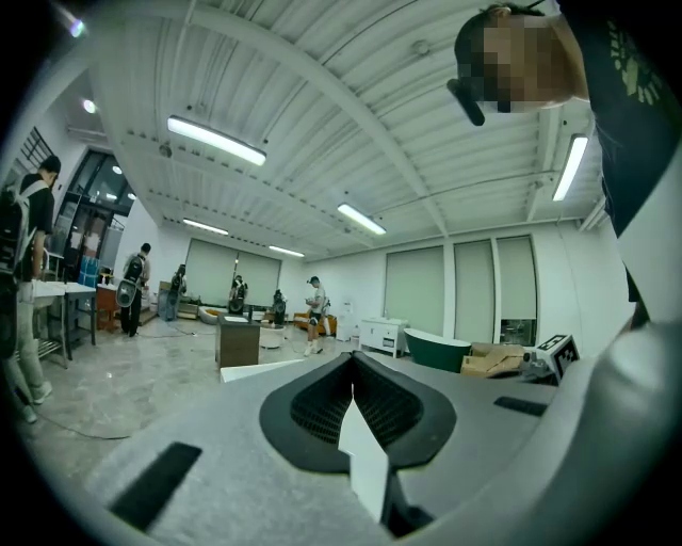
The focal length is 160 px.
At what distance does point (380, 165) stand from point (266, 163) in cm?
158.6

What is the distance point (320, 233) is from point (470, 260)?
3684mm

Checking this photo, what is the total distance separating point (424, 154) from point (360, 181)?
98.4cm

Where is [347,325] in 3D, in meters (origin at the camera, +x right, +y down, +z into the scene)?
(0.061, 1.451, 4.343)

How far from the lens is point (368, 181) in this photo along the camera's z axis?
7.256ft

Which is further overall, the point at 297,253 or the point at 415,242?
the point at 297,253

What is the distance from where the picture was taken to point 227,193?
8.192ft

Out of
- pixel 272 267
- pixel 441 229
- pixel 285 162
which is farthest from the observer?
pixel 272 267

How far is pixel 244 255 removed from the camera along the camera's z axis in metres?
5.107

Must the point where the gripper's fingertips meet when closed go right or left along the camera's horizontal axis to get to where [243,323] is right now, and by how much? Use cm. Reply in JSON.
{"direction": "left", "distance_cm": 123.6}

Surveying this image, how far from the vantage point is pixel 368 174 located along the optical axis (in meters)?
2.049

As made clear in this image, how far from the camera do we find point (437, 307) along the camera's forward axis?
322.8cm

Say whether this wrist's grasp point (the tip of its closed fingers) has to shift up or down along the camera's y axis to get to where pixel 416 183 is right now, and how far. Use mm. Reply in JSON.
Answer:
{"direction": "up", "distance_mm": 1248}

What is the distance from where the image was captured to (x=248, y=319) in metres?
2.019

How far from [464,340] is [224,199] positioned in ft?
18.899

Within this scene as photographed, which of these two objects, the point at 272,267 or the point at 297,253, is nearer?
the point at 297,253

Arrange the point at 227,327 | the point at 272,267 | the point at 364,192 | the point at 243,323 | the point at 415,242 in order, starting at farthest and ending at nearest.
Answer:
the point at 272,267 > the point at 415,242 > the point at 364,192 > the point at 243,323 > the point at 227,327

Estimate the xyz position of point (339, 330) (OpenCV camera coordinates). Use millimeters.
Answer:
(-180, 1603, 4415)

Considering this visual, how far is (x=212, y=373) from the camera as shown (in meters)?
1.510

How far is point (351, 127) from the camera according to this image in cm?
135.8

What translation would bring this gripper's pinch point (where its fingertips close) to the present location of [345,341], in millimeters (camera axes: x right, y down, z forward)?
(-6, 1819, 4103)

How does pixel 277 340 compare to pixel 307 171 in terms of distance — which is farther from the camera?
pixel 277 340

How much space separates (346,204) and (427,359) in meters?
2.939

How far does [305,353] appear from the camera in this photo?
2901 mm

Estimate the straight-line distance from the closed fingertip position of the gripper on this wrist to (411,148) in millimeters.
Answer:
2214

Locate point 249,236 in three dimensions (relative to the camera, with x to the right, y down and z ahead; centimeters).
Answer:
(-304.0, -119.2, 459.6)

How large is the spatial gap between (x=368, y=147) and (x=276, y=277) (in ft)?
17.944
